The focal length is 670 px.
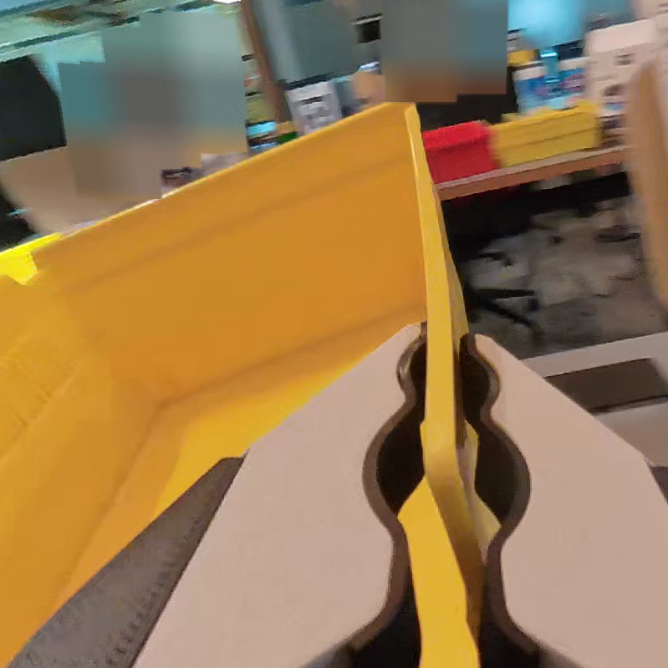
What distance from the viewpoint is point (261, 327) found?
1.237 feet

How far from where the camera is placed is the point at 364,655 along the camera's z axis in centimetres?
6.7

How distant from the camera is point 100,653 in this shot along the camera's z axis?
2.83 inches

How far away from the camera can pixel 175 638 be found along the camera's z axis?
7.2 centimetres

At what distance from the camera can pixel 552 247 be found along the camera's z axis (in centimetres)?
377.2

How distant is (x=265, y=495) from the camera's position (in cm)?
9.1

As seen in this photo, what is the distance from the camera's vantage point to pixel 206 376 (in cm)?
38.6

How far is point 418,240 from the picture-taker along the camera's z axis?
0.353m

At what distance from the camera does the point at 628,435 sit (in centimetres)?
62.1
